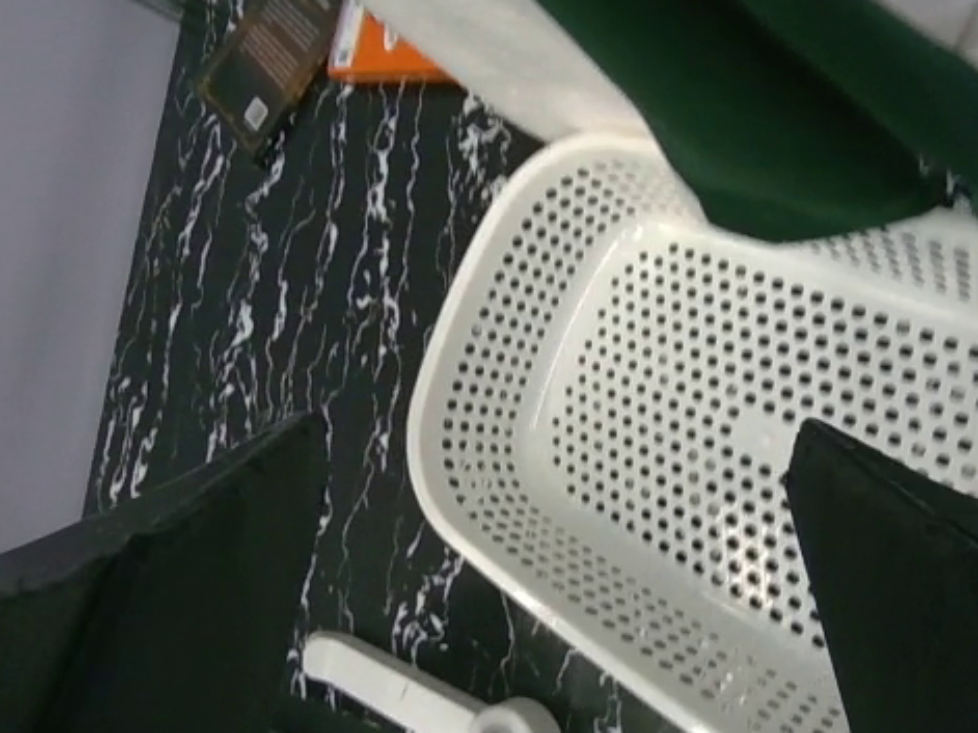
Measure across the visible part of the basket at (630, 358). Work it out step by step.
True size ≈ 24.5 cm
Edges: (628, 683), (963, 219)
Size in the image = √((963 − 628)² + (683 − 219)²) = 572 px
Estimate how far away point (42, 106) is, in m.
0.853
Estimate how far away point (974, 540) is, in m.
0.087
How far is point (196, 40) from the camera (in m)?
0.921
